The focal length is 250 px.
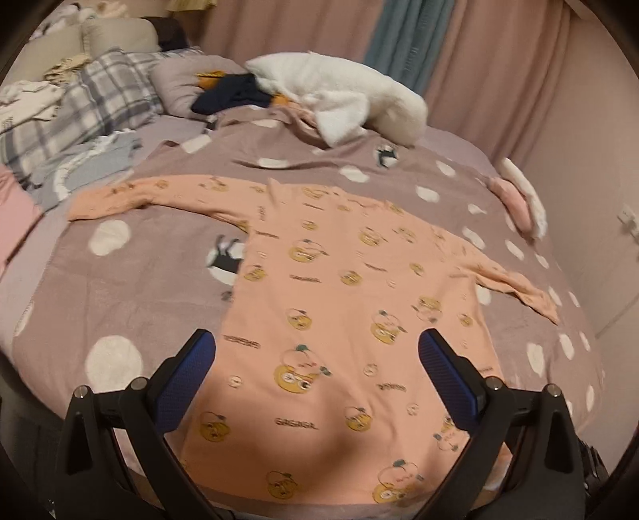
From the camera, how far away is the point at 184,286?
0.764 ft

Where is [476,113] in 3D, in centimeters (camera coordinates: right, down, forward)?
(96.7, -92.0, 108.7)

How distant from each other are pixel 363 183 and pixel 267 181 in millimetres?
214

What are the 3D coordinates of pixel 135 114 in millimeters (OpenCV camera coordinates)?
(-545, -433, 468)

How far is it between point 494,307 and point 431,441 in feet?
0.902

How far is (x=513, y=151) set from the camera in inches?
46.28

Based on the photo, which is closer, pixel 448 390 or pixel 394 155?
pixel 448 390

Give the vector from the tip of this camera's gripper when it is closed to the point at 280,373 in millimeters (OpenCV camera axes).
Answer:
(-34, 61, 62)

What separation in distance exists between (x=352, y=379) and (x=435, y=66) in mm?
1540

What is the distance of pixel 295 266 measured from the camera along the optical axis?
0.956 feet

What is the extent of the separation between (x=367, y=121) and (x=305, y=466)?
0.796m

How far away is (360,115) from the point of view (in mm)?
565

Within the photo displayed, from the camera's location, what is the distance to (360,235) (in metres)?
0.365

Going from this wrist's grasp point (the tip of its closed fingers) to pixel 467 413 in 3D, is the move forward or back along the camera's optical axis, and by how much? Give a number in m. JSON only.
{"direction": "back", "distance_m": 0.072}

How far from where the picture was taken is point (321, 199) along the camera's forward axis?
421mm

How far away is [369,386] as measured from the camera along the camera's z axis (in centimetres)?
20.2

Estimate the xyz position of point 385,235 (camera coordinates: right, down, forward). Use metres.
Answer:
(0.106, -0.043, 0.389)

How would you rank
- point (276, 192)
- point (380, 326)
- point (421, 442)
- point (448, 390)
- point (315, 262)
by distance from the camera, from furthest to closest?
1. point (276, 192)
2. point (315, 262)
3. point (380, 326)
4. point (421, 442)
5. point (448, 390)

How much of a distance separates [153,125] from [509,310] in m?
1.023

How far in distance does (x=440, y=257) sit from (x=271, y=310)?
30.3cm

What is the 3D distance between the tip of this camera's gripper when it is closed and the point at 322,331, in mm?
113

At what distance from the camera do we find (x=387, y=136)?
2.133 ft

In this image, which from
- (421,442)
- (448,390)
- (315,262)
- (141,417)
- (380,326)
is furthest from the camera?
(315,262)

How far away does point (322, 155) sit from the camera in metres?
0.547

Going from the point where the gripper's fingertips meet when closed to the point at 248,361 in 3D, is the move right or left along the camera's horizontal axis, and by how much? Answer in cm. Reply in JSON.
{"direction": "left", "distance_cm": 6.1}

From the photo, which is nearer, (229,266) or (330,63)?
(229,266)

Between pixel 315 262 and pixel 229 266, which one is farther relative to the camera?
pixel 315 262
